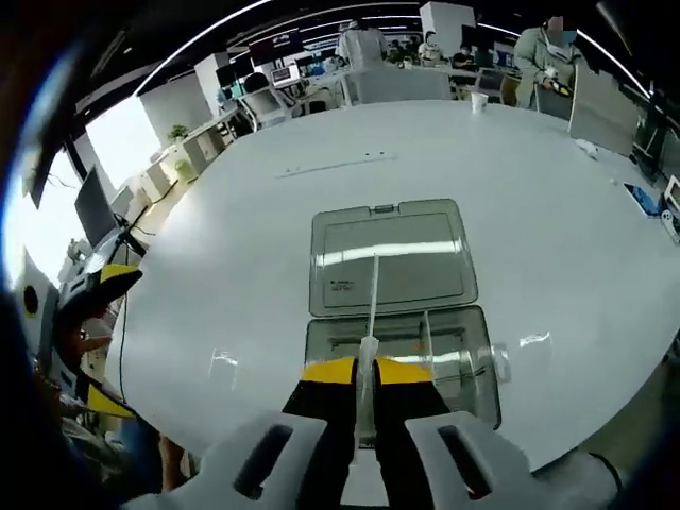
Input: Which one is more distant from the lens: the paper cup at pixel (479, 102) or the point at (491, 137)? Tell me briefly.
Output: The paper cup at pixel (479, 102) is the farther one.
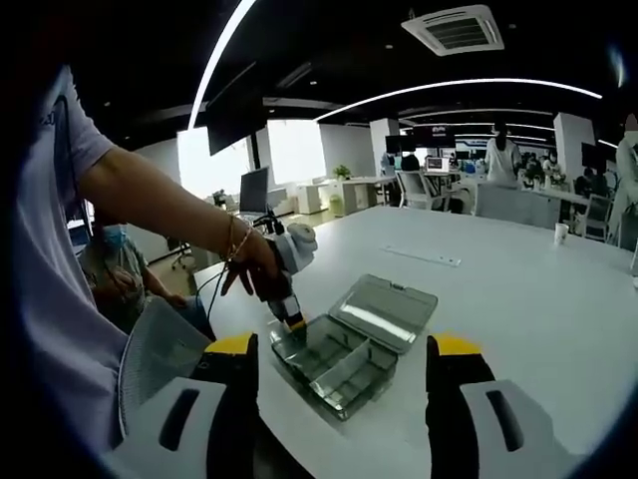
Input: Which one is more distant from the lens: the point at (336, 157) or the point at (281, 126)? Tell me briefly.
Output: The point at (336, 157) is the farther one.
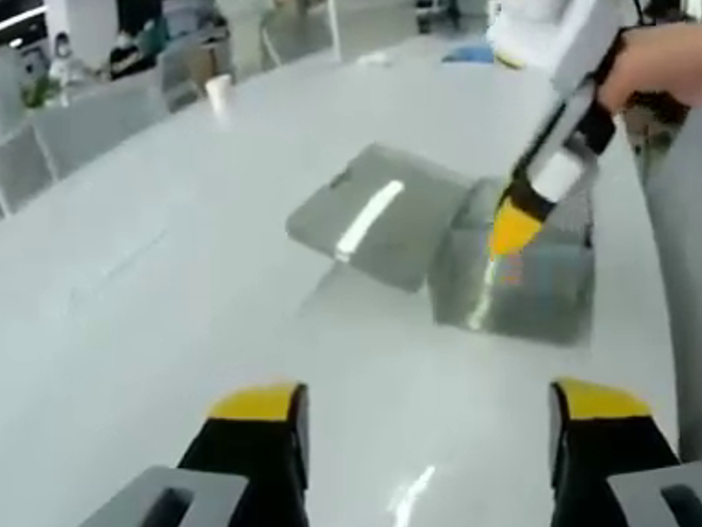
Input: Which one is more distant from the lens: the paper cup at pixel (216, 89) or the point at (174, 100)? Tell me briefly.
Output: The point at (174, 100) is the farther one.
